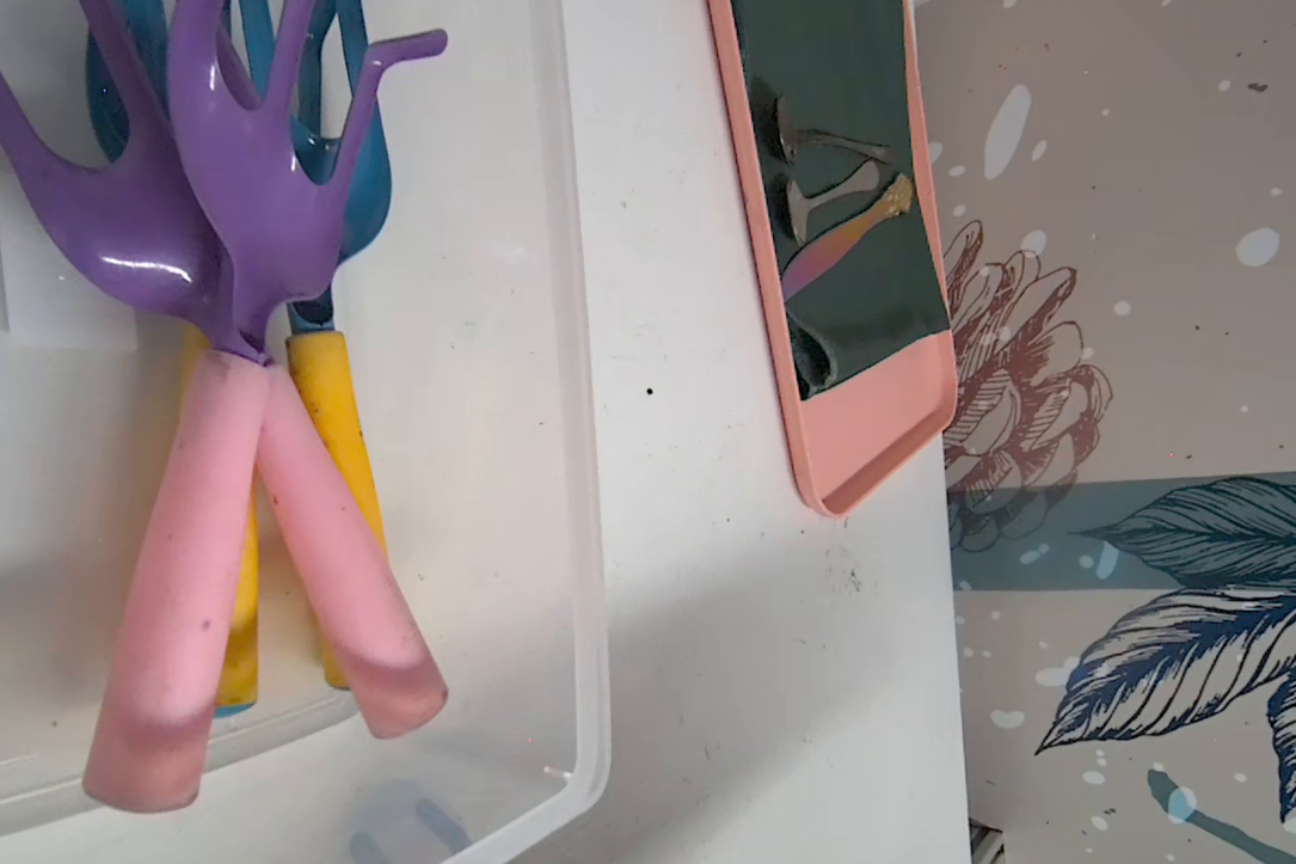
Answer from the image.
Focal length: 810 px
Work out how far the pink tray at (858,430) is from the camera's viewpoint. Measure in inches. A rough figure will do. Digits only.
21
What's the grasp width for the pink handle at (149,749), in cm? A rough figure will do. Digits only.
2
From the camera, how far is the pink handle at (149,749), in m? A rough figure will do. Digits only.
0.18
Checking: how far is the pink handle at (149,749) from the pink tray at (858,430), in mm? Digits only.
490
